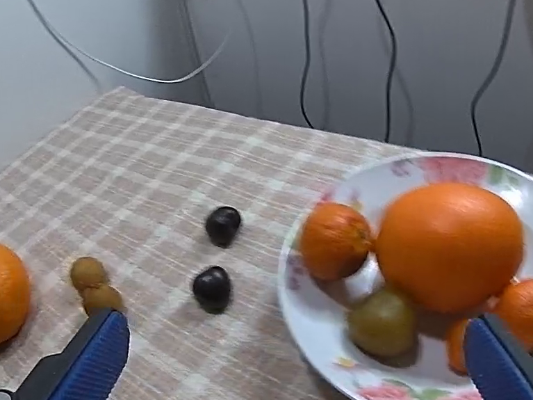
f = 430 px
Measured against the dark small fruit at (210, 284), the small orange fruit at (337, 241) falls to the right in the image.
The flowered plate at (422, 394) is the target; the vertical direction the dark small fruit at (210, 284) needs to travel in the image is down.
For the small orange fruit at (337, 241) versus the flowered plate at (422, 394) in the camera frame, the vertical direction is up.
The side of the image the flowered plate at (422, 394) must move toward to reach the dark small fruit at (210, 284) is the left.
